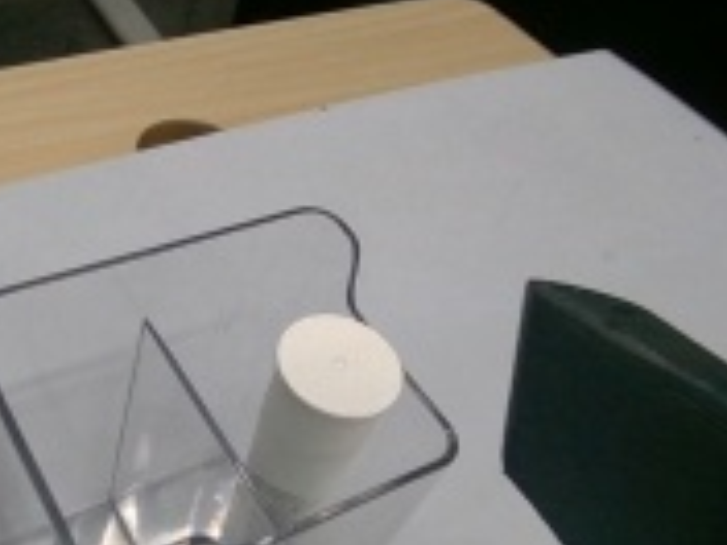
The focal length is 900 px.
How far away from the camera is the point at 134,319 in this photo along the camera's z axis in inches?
7.43

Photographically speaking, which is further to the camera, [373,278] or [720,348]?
[720,348]

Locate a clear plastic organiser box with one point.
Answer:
(134, 522)

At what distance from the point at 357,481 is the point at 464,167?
0.777 ft

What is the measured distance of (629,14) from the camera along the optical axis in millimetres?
929

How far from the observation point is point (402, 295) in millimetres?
341

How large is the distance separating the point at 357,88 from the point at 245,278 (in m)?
0.290

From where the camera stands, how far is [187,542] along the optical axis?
13.6cm

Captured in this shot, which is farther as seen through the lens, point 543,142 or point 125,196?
point 543,142

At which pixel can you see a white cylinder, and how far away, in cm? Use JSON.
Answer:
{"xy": [320, 406], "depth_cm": 17.6}

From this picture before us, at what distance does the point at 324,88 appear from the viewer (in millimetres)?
467

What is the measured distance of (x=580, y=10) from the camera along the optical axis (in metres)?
1.008

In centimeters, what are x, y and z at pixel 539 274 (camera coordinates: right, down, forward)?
(6.6, 0.2, 37.2)

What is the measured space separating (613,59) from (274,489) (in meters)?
0.387

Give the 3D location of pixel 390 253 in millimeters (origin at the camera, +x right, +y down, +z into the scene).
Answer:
(9, -7, 354)

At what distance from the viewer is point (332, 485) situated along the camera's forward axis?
193 millimetres

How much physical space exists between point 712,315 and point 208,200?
0.204 m

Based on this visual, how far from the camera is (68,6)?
1.545 meters

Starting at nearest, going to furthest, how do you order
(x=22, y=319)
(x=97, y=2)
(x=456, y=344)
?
(x=22, y=319) → (x=456, y=344) → (x=97, y=2)
